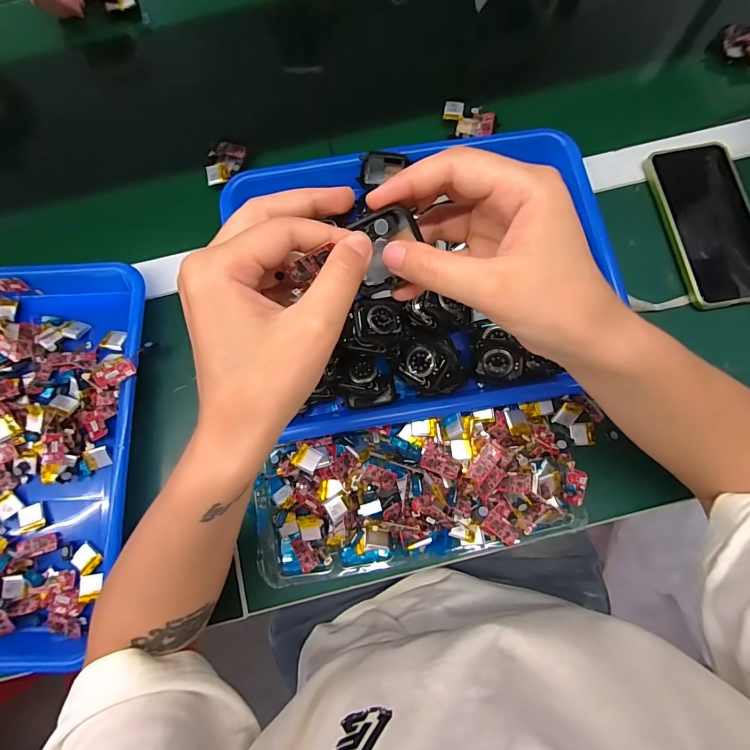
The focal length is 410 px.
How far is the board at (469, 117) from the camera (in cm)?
41.6
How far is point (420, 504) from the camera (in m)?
0.30
